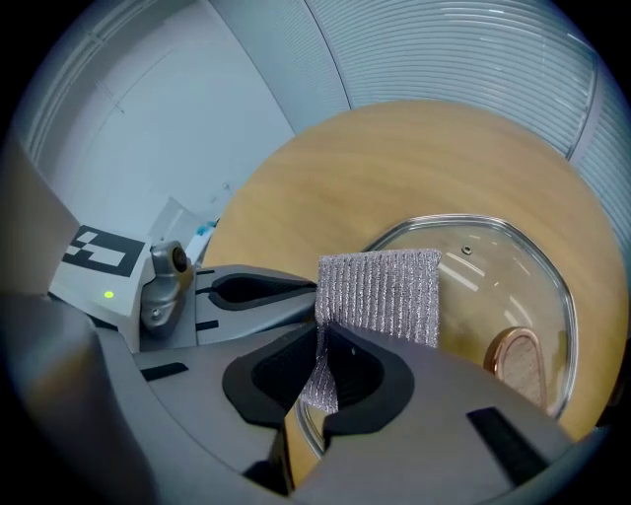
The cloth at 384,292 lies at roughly 0.105 meters from the camera.
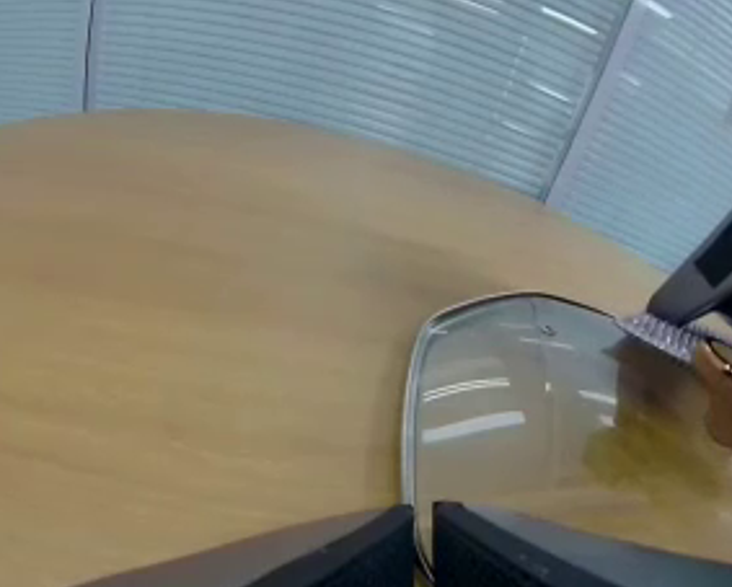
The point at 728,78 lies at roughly 0.534 meters from the camera.
